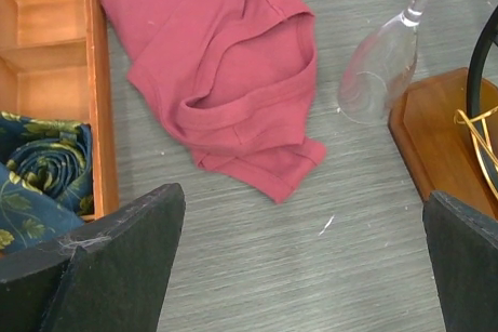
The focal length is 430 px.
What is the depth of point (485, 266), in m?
0.099
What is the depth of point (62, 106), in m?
0.415
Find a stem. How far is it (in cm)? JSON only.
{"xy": [413, 12], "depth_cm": 28.0}
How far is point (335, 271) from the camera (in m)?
0.400
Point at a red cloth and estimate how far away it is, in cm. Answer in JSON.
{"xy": [216, 34], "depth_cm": 43.1}
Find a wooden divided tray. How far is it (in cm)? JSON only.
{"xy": [43, 68], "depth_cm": 41.9}
